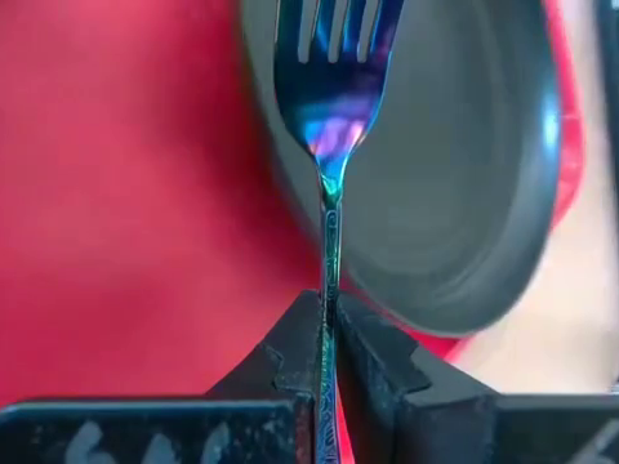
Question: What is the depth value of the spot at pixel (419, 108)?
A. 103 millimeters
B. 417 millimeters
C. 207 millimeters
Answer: C

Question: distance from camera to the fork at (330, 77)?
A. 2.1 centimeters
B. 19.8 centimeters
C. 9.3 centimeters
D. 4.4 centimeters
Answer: C

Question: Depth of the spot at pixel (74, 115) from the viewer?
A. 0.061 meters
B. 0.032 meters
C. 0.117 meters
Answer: C

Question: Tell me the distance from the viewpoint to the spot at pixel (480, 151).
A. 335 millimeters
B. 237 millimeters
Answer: B

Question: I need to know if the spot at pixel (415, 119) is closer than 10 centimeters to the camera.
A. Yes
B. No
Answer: B

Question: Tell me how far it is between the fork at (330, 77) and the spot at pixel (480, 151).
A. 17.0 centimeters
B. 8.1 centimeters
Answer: A

